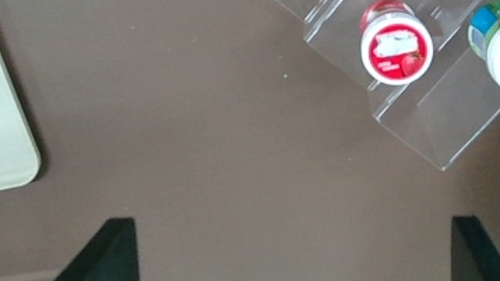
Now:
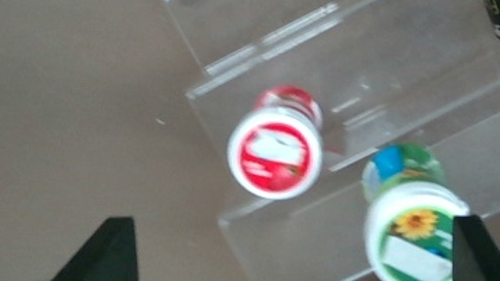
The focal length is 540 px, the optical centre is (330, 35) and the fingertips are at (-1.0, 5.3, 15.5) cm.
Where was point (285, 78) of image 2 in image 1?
out of view
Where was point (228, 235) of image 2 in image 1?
[385, 125]
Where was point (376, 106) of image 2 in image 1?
out of view
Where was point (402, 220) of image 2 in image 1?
out of view
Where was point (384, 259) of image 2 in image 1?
out of view
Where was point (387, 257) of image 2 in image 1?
out of view
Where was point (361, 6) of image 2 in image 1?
out of view
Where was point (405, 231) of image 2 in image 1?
out of view
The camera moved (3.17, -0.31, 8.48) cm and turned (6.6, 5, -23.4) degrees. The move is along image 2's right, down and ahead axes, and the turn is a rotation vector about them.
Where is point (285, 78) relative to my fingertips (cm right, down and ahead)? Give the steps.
Same point in image 1: out of view, so can't triangulate
Depth by eye: about 41.2 cm
Right of the camera = (x - centre x) * depth / focal length = (285 - 330) * 41.2 / 540 = -3.4 cm
Down from the camera = (y - centre y) * depth / focal length = (78 - 35) * 41.2 / 540 = 3.3 cm
From the fingertips = (right, down, depth) - fingertips = (-3.4, 3.3, 41.2) - (-1.0, 5.3, 15.5) = (-2.4, -2.0, 25.7) cm
Between the fingers? no
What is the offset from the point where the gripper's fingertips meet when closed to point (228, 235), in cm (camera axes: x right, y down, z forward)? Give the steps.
Same point in image 1: (385, 125)
Lens distortion: small
Corrected for the turn = (385, 125) rotated by (-6.6, -5, 23.4) degrees = (286, 194)
Disparity in x = 286 - 228 = 58 px
Pixels from centre = 286 - 330 = -44 px
Depth = (focal length * move right - pixels from centre * move ahead) / disparity = (540 * 3.17 - (-44) * 8.48) / 58 = (1711.8 - (-373.12)) / 58 = 2084.92 / 58 = 35.9 cm
Right of the camera = (x - centre x) * depth / focal length = (228 - 330) * 35.9 / 540 = -6.8 cm
Down from the camera = (y - centre y) * depth / focal length = (235 - 35) * 35.9 / 540 = 13.3 cm
From the fingertips = (right, down, depth) - fingertips = (-6.8, 13.3, 35.9) - (-1.0, 5.3, 15.5) = (-5.8, 8.0, 20.4) cm
Between the fingers? no
